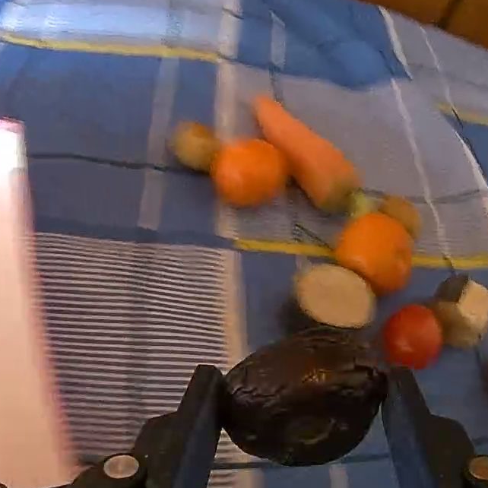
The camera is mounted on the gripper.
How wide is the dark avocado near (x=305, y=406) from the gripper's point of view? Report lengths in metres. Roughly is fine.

about 0.04 m

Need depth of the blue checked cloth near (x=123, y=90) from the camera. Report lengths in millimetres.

about 265 mm

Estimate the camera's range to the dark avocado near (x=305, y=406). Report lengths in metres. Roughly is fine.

about 0.11 m

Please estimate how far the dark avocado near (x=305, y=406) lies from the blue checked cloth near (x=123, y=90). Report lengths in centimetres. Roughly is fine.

about 24 cm

